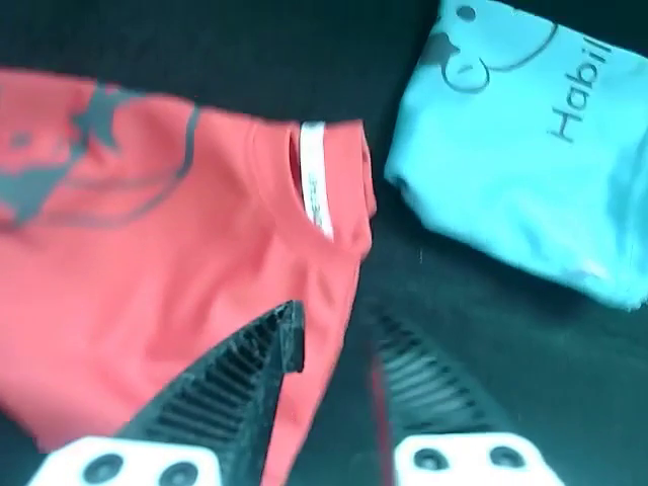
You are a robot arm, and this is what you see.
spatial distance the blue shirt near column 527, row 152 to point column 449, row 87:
57 mm
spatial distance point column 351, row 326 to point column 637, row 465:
191 mm
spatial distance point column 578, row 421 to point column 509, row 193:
139 mm
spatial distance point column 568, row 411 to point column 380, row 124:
197 mm
